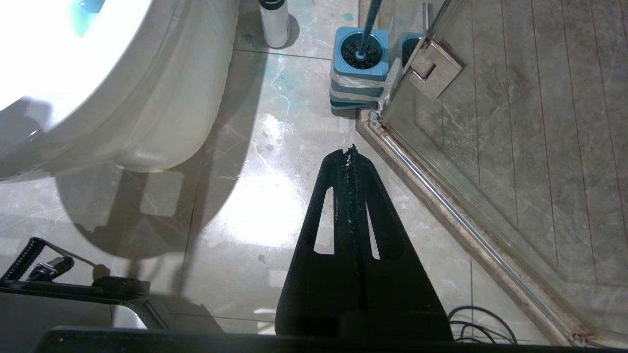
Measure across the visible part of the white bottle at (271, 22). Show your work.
Physical span ≈ 5.6 cm
Edge pixels: (262, 24), (288, 21)
Span in pixels = sqrt((288 - 262)^2 + (24 - 21)^2) = 26 px
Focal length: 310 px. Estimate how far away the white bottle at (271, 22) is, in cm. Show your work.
Distance from the camera = focal length * physical span / span in pixels = 310 * 5.6 / 26 = 66.8 cm
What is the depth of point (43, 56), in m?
0.46
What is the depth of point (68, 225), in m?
0.64
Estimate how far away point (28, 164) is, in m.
0.29
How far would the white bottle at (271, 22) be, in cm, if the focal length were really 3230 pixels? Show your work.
Distance from the camera = focal length * physical span / span in pixels = 3230 * 5.6 / 26 = 695.7 cm
